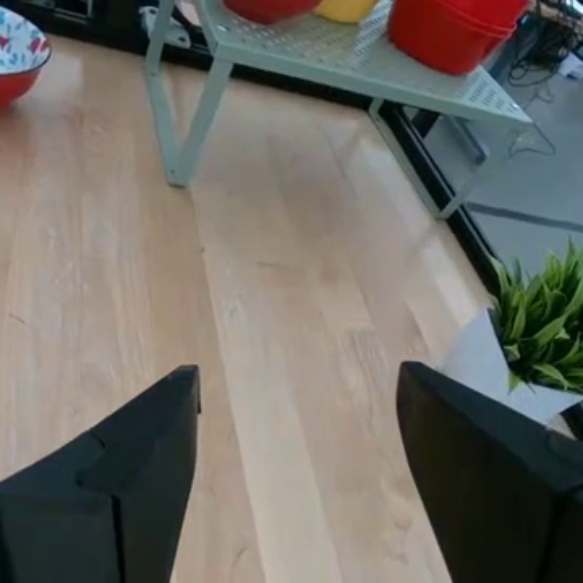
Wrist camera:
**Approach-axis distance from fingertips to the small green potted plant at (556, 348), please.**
19.6 cm along the approach axis.

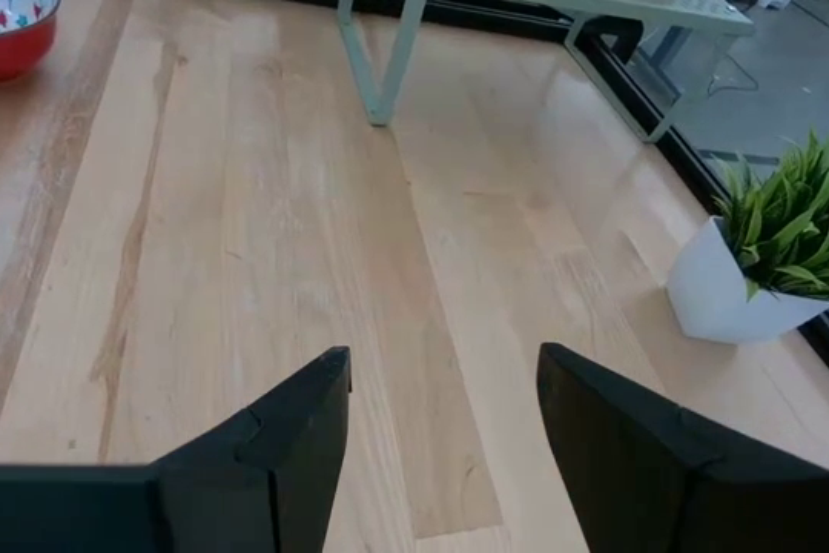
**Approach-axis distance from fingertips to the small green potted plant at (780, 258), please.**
17.7 cm along the approach axis.

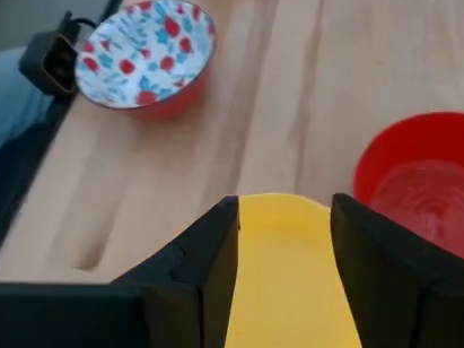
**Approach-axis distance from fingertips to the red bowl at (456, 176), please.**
13.2 cm along the approach axis.

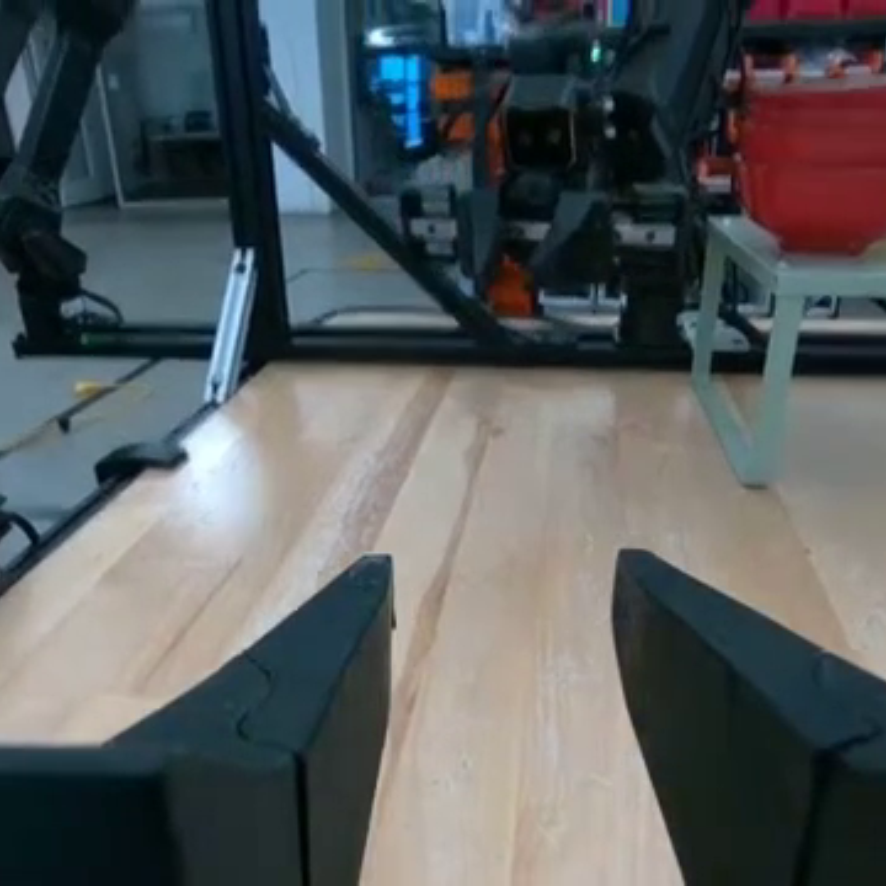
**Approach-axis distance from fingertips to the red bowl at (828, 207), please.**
37.9 cm along the approach axis.

